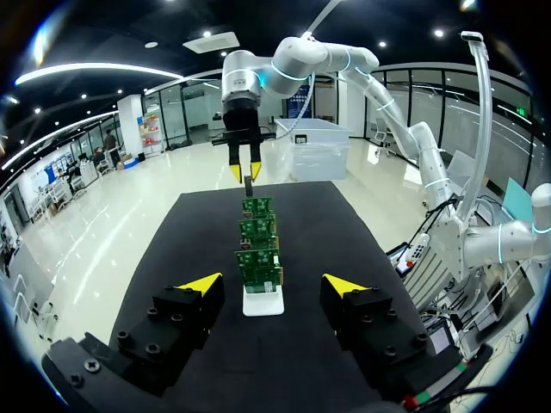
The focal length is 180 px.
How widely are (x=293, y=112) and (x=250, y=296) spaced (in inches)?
196.25

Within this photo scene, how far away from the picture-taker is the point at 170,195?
246.3cm

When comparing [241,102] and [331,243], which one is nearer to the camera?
[241,102]

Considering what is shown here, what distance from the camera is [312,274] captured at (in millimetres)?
387

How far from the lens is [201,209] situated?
0.635 metres

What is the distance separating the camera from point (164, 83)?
3948 millimetres

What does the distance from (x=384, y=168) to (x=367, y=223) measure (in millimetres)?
2170

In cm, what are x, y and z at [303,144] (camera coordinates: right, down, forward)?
(34.8, -87.6, 230.6)

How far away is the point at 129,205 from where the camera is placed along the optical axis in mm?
2311

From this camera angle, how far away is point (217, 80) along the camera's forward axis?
428.6 cm

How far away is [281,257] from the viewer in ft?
1.440

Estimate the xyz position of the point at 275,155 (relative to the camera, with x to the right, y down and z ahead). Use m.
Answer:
(-0.030, -1.049, 3.405)

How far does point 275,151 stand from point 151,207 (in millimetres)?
2491

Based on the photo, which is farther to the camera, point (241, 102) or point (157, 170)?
point (157, 170)

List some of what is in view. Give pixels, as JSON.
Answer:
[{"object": "small dark optical module", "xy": [246, 184]}]

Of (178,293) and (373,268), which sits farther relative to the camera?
(373,268)

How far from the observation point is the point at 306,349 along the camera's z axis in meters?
0.242

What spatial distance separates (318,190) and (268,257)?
51.9 centimetres
